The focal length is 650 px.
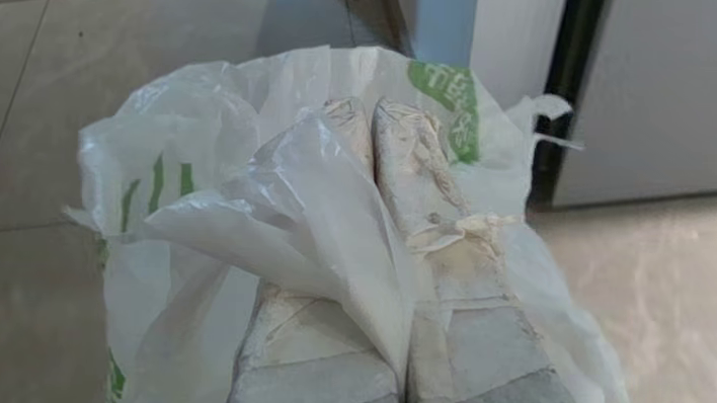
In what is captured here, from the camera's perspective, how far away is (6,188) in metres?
0.964

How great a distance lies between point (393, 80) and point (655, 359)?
64.7 centimetres

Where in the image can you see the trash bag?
(187,196)

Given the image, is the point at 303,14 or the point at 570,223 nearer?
the point at 570,223

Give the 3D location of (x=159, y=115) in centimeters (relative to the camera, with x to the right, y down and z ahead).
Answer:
(-7.9, -3.4, 24.9)

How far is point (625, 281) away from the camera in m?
0.850

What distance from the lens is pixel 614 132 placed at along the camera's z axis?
79.0cm

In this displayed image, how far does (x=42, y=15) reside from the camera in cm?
125.0

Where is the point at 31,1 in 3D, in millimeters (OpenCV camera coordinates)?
(-684, -418, 1282)

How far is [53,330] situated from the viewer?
81.6 centimetres

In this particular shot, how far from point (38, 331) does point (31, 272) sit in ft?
0.316

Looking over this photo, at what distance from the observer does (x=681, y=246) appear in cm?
88.1

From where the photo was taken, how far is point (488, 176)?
0.786 feet

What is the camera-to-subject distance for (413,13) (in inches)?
39.69

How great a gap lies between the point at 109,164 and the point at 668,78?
670 millimetres

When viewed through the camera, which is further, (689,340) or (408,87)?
(689,340)

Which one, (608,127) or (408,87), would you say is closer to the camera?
(408,87)

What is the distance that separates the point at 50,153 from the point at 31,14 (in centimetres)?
42.8
